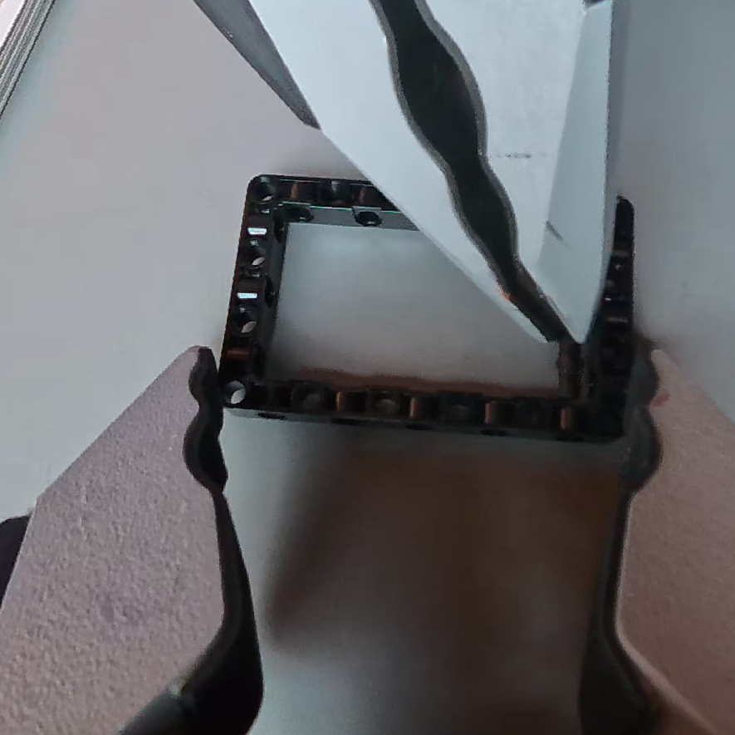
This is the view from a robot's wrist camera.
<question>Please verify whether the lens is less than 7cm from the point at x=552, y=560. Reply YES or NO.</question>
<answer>NO</answer>
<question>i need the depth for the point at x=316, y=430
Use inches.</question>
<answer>6.0in, roughly.</answer>
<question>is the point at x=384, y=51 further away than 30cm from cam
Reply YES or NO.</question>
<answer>NO</answer>
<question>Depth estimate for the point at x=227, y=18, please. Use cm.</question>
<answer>That's 13.2cm.</answer>
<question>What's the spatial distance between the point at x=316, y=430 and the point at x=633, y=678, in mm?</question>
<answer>It comes to 97mm.</answer>
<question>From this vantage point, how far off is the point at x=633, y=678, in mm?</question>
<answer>It's roughly 64mm from the lens.</answer>
